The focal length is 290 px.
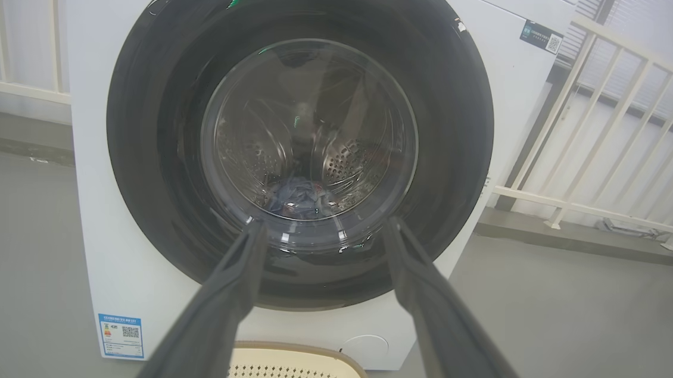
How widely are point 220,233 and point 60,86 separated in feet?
3.694

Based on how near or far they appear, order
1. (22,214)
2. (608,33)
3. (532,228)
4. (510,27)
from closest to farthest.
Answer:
(510,27), (22,214), (608,33), (532,228)

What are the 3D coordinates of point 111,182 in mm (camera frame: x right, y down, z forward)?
(-298, -9, 375)

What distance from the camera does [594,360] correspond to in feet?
2.756

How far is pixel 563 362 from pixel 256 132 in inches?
41.29

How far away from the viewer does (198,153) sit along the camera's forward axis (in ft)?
1.286

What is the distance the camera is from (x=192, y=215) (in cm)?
38.9

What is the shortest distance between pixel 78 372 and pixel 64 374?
0.022 metres

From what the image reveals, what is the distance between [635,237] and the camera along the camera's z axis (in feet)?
5.512

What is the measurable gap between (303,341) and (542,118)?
1591 mm

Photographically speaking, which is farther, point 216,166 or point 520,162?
point 520,162

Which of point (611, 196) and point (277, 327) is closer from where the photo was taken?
point (277, 327)

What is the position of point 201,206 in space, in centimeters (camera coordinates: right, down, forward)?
(-18.5, 2.4, 39.6)

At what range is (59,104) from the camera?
109.2 centimetres

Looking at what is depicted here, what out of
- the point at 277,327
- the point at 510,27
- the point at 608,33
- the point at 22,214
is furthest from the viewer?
the point at 608,33

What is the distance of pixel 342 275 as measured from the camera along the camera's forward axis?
453 mm

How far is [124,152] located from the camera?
334 mm

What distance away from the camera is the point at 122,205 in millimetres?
390

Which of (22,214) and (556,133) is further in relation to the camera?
(556,133)

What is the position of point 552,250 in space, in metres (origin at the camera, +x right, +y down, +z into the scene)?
(1.176, 0.336, 1.536)

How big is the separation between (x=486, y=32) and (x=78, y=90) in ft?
1.651

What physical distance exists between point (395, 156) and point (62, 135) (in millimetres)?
1334

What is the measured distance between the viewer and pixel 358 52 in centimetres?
35.1
